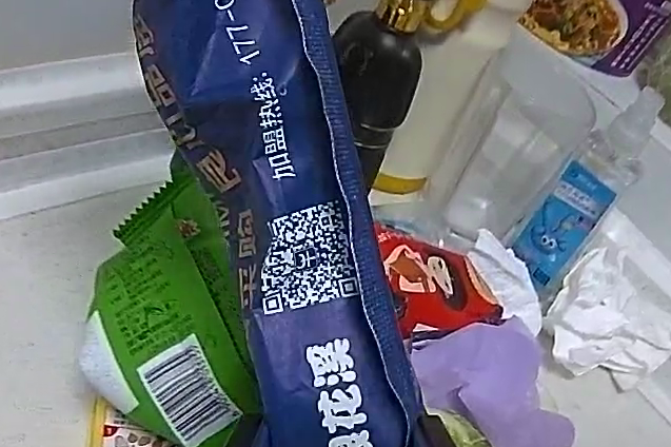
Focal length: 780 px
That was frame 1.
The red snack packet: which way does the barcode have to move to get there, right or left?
right
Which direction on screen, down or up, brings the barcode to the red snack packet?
up
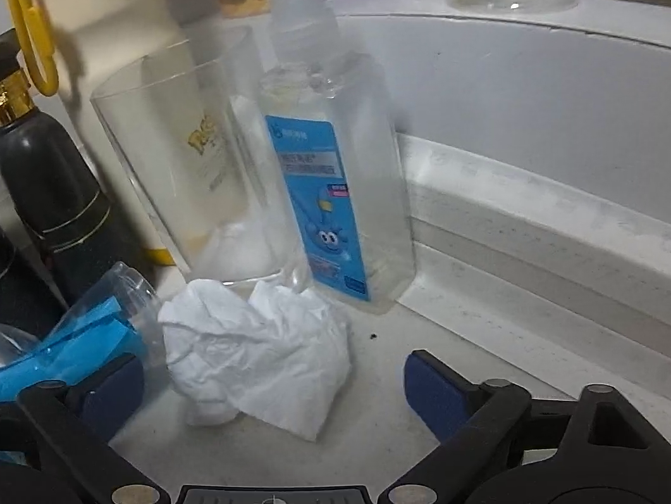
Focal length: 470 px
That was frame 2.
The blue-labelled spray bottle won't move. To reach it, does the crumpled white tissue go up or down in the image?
up
